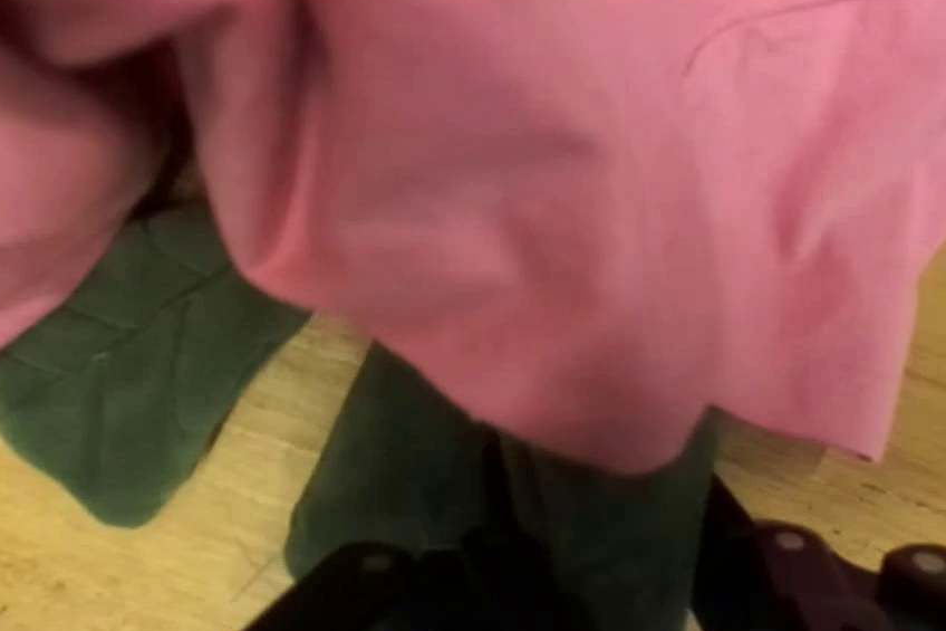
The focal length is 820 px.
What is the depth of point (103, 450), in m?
0.16
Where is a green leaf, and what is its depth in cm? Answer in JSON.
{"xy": [116, 383], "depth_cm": 15.2}
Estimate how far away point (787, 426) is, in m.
0.15
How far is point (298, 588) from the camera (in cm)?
11.4
